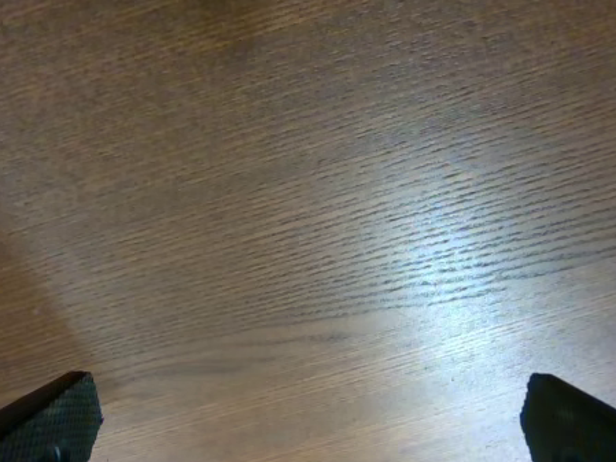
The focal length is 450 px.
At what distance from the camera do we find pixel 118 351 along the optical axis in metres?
0.193

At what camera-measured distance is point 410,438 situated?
0.252m

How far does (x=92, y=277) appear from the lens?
17.3cm

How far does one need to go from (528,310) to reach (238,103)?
0.548 feet

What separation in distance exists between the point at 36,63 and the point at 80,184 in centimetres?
4.0

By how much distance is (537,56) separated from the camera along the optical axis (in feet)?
0.503

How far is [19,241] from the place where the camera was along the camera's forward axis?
162 millimetres

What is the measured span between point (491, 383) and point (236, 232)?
0.164m

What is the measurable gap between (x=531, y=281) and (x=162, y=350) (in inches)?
6.70

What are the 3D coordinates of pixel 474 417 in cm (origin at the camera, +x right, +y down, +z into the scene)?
(9.4, 10.6, 25.1)

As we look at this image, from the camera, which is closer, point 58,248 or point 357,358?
point 58,248

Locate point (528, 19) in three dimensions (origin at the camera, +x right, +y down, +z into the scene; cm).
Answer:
(7.3, -7.0, 14.7)

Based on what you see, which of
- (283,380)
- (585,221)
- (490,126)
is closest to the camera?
(490,126)

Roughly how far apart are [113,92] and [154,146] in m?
0.021

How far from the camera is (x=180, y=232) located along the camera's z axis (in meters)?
0.168

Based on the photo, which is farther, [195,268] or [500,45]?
[195,268]

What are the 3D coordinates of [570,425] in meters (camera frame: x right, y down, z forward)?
(0.046, 0.034, 0.078)

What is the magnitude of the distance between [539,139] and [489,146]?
0.020m

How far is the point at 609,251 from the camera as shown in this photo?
0.664 feet

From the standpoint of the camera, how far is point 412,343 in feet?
0.704

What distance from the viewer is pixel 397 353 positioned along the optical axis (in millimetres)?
217

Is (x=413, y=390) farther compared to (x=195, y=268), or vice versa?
(x=413, y=390)

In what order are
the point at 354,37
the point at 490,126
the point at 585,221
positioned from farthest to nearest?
the point at 585,221
the point at 490,126
the point at 354,37
